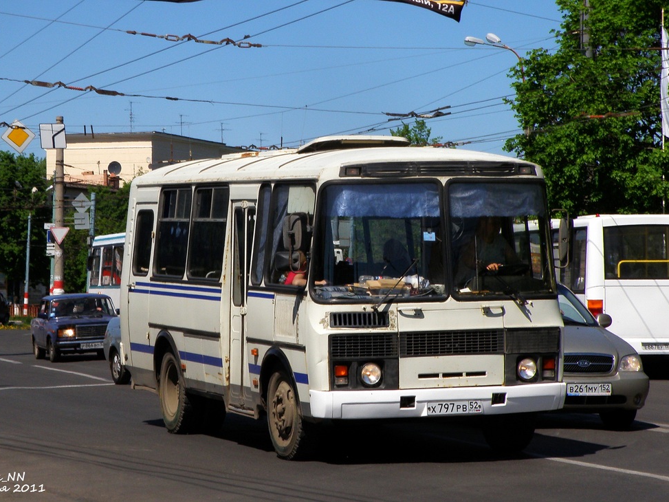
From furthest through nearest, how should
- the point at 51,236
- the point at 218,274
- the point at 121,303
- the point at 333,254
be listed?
the point at 51,236 → the point at 121,303 → the point at 218,274 → the point at 333,254

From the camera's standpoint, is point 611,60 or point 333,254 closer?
point 333,254

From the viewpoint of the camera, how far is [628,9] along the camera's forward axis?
4036 cm

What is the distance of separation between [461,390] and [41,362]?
67.4 ft

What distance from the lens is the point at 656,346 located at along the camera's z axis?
21.4m

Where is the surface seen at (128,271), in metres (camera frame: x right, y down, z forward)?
(-2.46, 0.24, 14.01)

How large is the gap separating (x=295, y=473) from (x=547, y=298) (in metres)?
2.65

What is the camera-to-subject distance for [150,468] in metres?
10.2

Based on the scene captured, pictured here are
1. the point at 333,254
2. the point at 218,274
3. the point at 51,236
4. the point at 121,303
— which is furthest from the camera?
the point at 51,236

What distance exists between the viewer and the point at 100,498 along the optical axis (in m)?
8.59

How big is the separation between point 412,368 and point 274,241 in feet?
6.25

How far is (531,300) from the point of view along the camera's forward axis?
32.9 feet

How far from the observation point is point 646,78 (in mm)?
39846

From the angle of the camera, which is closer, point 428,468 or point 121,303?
point 428,468

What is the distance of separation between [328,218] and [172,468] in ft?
8.50

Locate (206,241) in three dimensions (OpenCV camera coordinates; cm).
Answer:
(-133, -10, 1211)

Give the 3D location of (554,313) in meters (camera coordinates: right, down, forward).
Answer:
(1.93, 0.55, 10.15)

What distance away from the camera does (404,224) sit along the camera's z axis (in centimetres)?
990

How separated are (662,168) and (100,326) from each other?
1921 centimetres

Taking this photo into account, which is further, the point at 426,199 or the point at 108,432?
the point at 108,432

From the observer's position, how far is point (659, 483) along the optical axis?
897cm

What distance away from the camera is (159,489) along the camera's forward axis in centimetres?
901

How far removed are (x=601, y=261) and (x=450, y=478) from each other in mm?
12970
